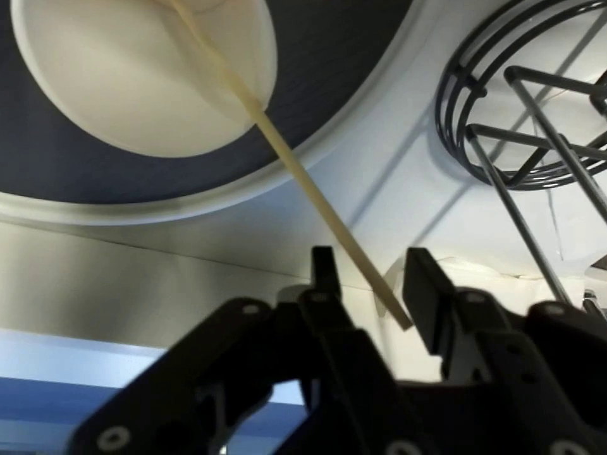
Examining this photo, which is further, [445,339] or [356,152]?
[356,152]

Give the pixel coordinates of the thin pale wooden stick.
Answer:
(314,193)

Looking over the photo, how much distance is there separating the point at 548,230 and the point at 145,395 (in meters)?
0.47

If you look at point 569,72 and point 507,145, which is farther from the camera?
point 507,145

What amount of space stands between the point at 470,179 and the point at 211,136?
0.930ft

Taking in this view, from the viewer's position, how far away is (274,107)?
31.6cm

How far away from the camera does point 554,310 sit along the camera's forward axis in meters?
0.12

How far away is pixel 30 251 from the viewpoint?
40.3 centimetres

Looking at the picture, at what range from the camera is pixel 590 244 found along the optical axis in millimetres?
488

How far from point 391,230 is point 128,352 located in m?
0.27

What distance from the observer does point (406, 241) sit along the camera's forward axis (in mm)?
467

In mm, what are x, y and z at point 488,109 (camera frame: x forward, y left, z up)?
(343, -134, 86)

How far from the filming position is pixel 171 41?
177 millimetres

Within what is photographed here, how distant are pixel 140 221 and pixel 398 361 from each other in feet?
0.97

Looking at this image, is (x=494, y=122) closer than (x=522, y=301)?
Yes

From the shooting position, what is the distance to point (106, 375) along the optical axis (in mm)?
431

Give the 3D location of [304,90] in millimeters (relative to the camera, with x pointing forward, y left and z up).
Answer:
(307, 0, 91)

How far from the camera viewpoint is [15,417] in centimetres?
50.1
